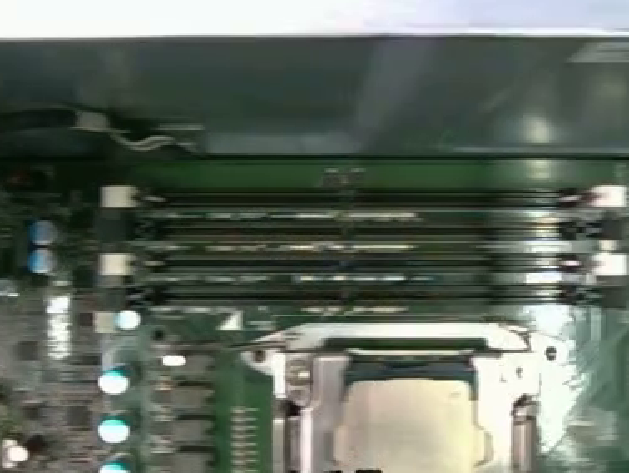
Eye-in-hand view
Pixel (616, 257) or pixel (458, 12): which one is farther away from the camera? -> Pixel (616, 257)
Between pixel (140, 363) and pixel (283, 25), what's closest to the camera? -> Pixel (283, 25)
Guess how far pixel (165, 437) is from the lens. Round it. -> 21 centimetres
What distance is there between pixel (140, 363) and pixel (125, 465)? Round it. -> 3 centimetres
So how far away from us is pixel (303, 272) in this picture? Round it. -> 21 centimetres
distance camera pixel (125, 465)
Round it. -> 21 centimetres
